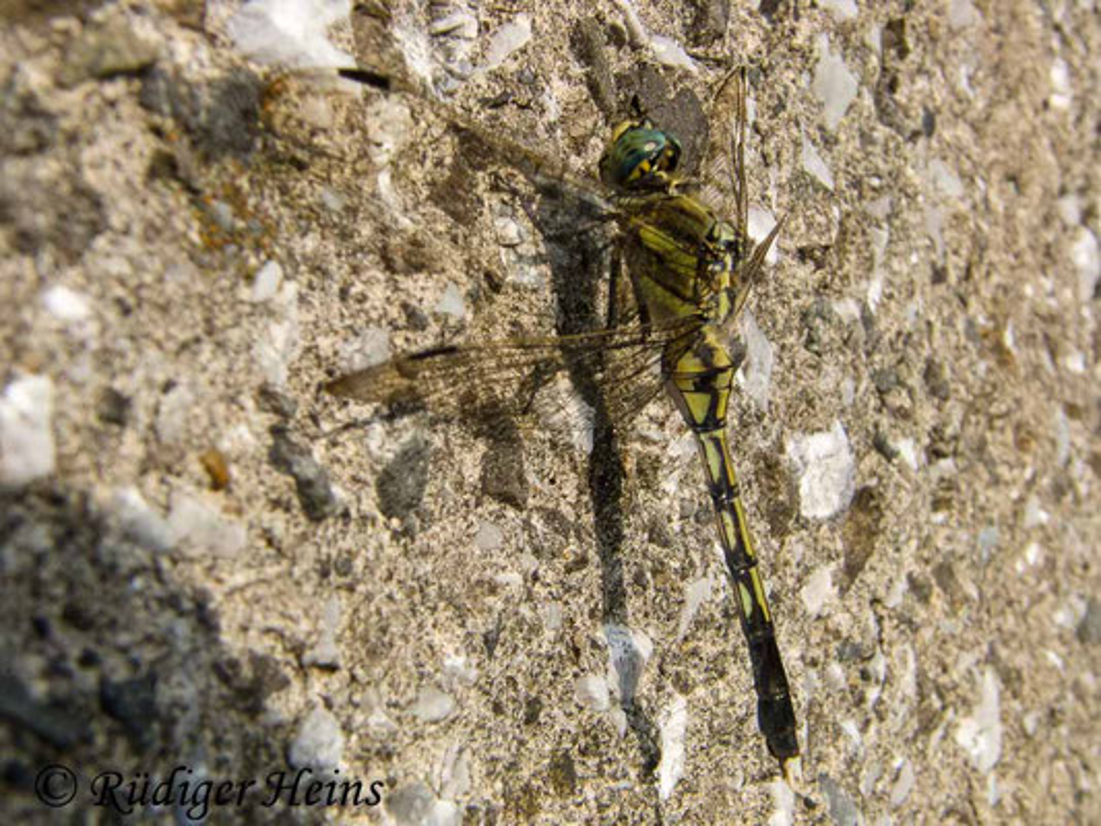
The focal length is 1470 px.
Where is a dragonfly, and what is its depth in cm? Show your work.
Location: (637, 356)
Edge pixels: (612, 133), (792, 777)
Apparent size = sqrt((792 - 612)**2 + (777 - 133)**2) = 669 px
Actual size ~ 5.0 cm
Distance from the camera = focal length * actual size / apparent size = 1470 * 5.0 / 669 = 11.0 cm
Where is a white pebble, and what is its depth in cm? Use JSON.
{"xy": [672, 746], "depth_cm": 10.4}
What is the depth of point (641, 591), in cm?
10.4
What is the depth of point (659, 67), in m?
0.110
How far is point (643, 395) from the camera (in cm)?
10.8
